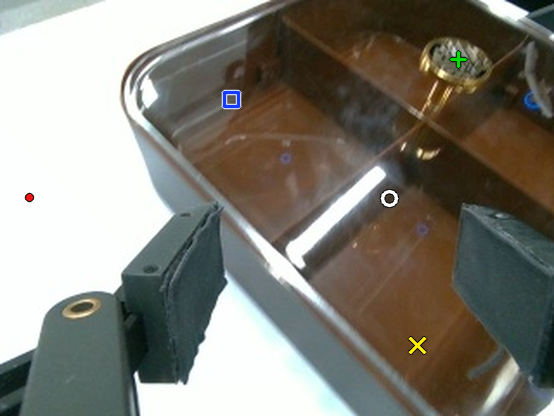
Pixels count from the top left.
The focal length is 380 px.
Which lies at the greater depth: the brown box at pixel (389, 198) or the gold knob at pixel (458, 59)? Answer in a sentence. The brown box, it's more distant.
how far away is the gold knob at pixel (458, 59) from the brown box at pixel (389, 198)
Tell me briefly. Around 9 cm.
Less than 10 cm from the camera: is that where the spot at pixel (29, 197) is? no
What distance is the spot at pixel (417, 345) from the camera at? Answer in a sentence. I'd estimate 19 cm.
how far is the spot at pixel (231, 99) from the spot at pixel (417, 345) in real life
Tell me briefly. About 20 cm, straight-line.
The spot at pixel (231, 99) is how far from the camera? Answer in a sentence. It's roughly 26 cm from the lens.
